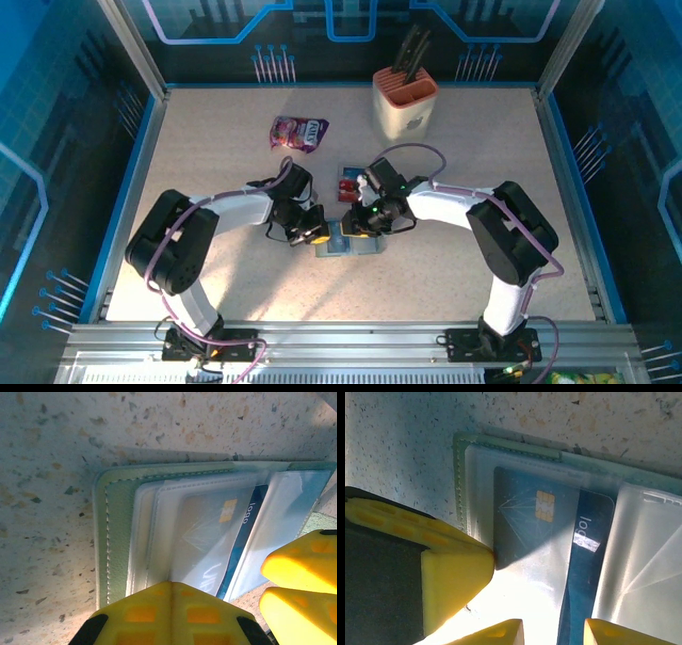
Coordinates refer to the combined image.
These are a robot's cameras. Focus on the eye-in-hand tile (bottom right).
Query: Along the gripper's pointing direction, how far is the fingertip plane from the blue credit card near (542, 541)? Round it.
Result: 3 cm
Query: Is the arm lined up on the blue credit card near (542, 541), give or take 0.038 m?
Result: yep
